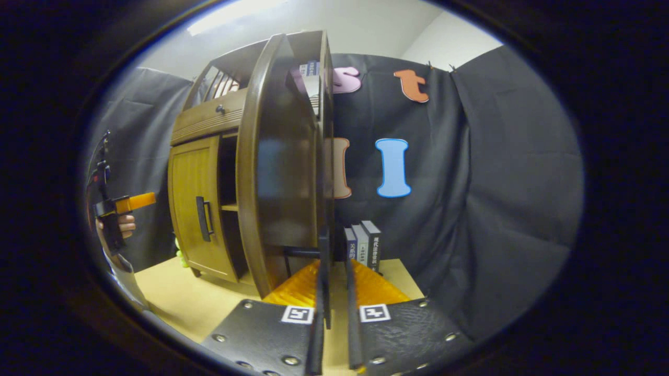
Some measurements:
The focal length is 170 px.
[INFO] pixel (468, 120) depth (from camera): 65.9 centimetres
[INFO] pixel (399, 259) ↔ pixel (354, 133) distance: 75.8 centimetres
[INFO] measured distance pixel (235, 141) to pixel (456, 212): 103.8 centimetres
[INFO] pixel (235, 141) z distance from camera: 40.9 centimetres
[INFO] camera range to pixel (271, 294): 7.6 centimetres
